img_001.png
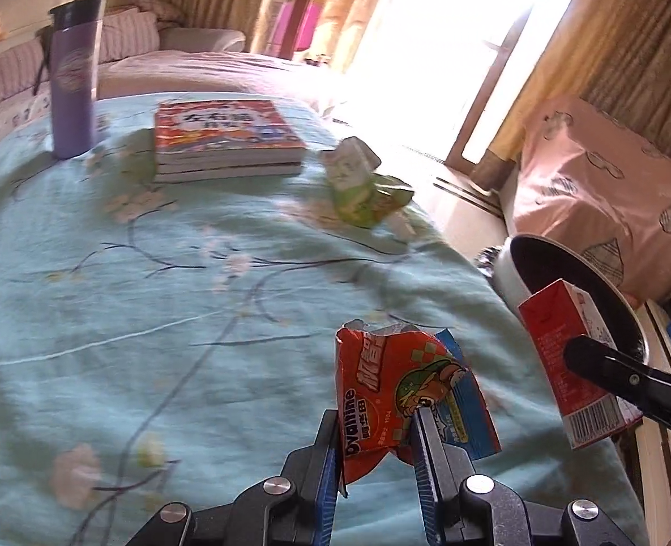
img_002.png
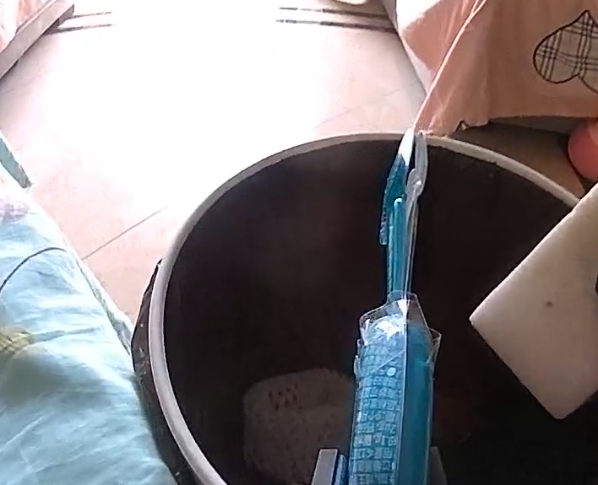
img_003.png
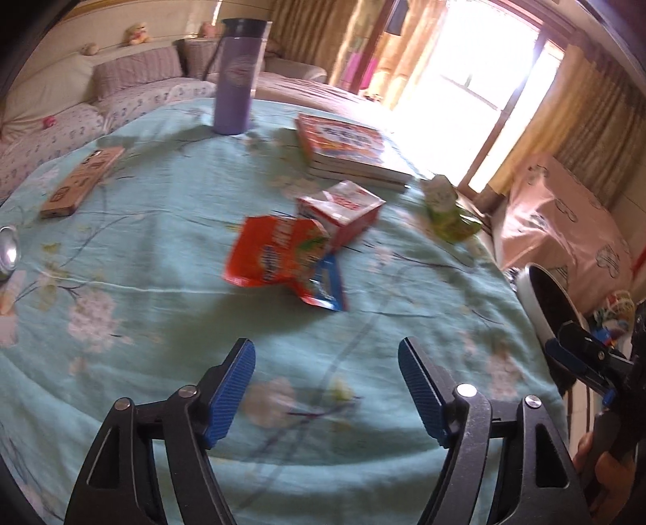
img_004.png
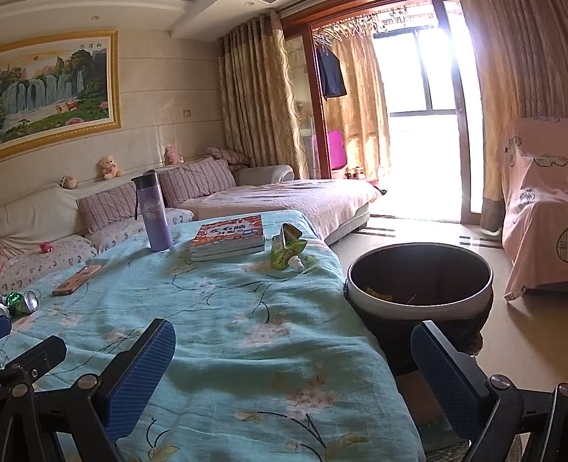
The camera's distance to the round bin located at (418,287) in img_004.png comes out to 43.2cm.
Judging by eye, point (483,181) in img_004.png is 167.8cm from the camera.
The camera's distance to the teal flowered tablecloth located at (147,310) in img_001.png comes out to 19.4cm.
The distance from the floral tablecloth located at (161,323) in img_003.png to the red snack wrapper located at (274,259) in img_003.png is 9.1cm.
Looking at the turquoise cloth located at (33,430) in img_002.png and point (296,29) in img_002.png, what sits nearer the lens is the turquoise cloth located at (33,430) in img_002.png.
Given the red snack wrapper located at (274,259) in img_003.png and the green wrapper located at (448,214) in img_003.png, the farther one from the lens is the green wrapper.
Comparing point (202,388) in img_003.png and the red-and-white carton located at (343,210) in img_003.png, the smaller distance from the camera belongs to point (202,388) in img_003.png.
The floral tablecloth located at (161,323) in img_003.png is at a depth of 13.8cm.
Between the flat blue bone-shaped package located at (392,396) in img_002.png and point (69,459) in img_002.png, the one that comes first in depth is the flat blue bone-shaped package located at (392,396) in img_002.png.
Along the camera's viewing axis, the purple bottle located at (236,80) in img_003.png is 26.1cm out.
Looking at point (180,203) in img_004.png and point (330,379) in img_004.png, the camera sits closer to point (330,379) in img_004.png.
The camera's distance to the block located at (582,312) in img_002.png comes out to 14.7cm.
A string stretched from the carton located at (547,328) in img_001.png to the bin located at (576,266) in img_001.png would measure 29.7cm.
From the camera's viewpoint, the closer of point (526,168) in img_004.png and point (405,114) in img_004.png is point (526,168) in img_004.png.
